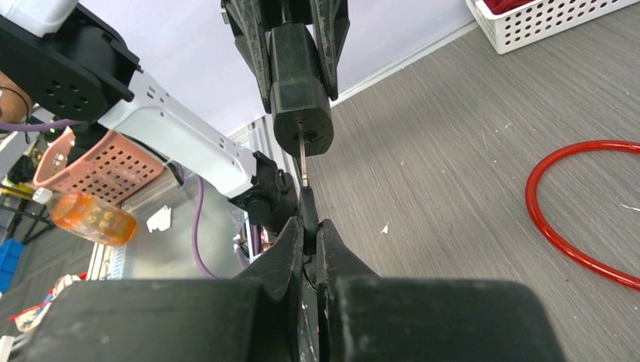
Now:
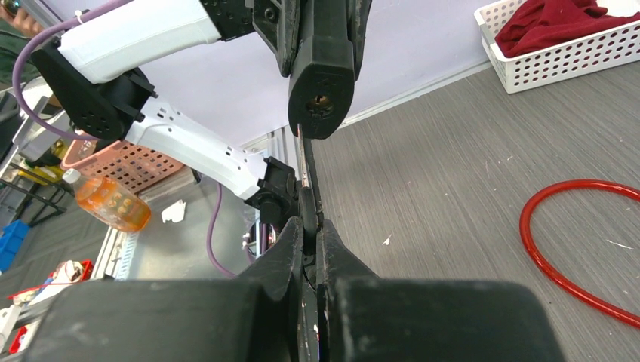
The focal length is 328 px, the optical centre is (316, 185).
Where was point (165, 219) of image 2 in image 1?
[151, 228]
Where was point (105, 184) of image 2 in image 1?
[81, 200]
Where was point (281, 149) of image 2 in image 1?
[264, 142]
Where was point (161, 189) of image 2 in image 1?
[144, 196]
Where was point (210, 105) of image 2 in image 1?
[181, 102]
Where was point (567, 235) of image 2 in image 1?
[578, 204]
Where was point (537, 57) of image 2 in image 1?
[529, 10]
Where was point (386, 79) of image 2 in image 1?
[366, 53]
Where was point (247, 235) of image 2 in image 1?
[237, 237]
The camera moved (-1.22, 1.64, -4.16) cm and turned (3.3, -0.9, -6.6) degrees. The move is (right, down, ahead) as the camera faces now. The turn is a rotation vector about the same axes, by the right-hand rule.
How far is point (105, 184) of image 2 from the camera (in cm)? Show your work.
Same point in image 1: (81, 200)
Lens distortion: small
With the camera's turn undone = (81, 200) rotated by (-3.3, 0.9, 6.6) degrees = (87, 192)
Parallax in x = 87 - 105 = -18 px
Pixels from centre = 87 - 316 = -229 px
Depth = (focal length * move right - pixels from centre * move ahead) / parallax = (328 * (-1.22) - (-229) * (-4.16)) / (-18) = (-400.16 - 952.64) / (-18) = -1352.8 / (-18) = 75.2 cm
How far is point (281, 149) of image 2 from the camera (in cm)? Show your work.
Same point in image 1: (264, 142)
Lens distortion: small
With the camera's turn undone = (264, 142) rotated by (-3.3, 0.9, 6.6) degrees = (274, 156)
Parallax in x = 274 - 281 = -7 px, too small to triangulate
Depth by eye ≈ 79.5 cm
